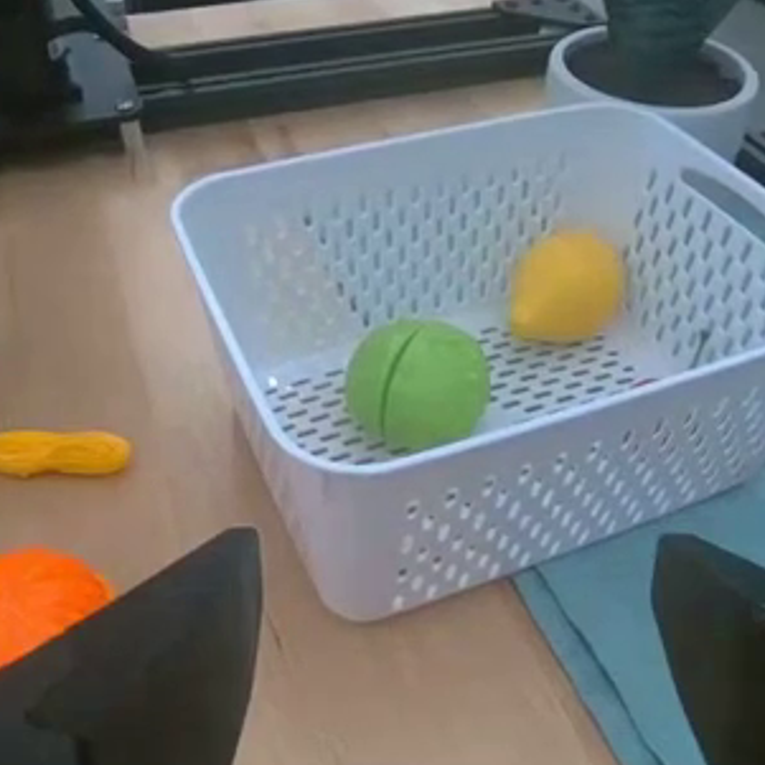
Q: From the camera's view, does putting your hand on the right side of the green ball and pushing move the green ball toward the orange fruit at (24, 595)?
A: yes
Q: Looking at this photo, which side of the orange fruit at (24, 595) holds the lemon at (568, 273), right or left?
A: right
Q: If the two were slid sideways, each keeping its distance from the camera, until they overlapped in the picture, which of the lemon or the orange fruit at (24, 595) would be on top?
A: the orange fruit
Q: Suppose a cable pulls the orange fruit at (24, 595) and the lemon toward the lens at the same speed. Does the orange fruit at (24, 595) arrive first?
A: yes
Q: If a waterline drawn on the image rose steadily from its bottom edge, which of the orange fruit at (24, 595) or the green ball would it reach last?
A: the green ball
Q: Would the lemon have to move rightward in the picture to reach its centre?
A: no
